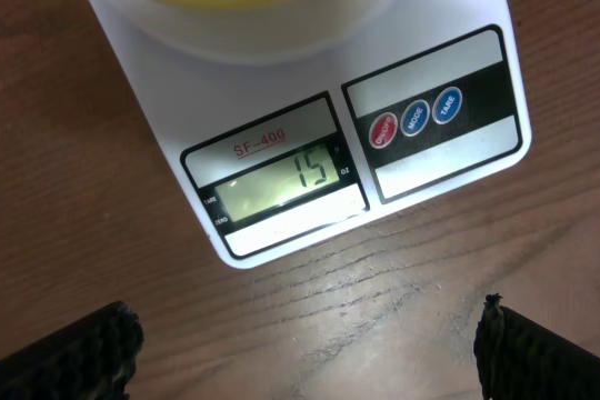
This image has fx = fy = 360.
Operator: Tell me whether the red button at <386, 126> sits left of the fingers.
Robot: no
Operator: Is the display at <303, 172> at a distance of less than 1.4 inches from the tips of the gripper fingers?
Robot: no
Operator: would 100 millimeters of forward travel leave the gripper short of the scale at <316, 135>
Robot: no
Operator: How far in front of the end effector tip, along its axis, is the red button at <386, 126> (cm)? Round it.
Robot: about 8 centimeters
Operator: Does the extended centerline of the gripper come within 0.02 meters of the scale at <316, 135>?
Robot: no
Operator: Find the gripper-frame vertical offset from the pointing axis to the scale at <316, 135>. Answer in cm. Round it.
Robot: up 3 centimeters
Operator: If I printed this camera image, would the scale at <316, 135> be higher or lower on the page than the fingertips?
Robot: higher
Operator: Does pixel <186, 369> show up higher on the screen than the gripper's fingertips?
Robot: no
